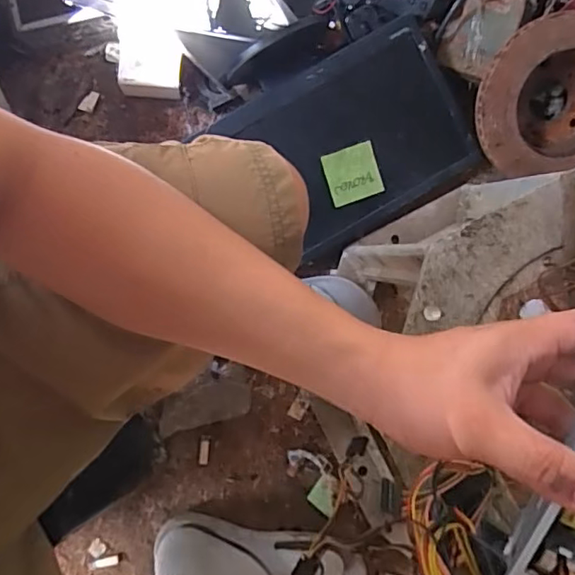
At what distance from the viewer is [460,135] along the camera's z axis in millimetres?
792

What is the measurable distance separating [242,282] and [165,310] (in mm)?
46

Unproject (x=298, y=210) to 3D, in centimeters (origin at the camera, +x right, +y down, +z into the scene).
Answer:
(0.7, -5.1, 36.2)

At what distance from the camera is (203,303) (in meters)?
0.296

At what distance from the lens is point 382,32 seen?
0.746 meters

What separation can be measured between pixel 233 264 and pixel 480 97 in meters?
0.613

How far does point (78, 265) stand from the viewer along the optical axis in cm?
29.5

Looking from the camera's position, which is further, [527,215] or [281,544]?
[281,544]

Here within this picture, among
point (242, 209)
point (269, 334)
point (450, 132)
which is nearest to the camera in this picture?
point (269, 334)

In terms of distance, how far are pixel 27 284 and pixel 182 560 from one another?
19.12 inches

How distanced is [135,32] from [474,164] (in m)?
0.544

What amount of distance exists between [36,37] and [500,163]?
744 millimetres

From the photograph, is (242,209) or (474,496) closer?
(242,209)

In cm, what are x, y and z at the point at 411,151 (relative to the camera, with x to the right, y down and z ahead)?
(17.8, -19.7, 78.9)

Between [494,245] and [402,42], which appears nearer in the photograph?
[494,245]

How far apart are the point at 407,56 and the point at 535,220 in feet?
1.252

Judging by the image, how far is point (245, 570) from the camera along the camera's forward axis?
732mm

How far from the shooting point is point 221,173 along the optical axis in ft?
1.174

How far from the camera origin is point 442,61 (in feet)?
2.613

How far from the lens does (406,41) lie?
0.756m

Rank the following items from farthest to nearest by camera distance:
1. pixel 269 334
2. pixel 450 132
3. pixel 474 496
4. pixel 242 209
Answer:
pixel 450 132
pixel 474 496
pixel 242 209
pixel 269 334

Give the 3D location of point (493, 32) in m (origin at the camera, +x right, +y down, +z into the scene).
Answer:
(0.303, -0.377, 0.786)

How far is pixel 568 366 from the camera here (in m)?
0.300
